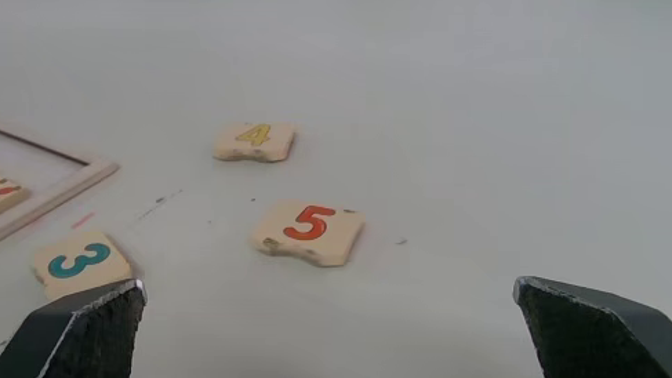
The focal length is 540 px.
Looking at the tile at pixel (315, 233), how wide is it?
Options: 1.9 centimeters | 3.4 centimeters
3.4 centimeters
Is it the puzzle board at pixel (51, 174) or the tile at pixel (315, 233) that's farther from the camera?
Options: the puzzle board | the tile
the puzzle board
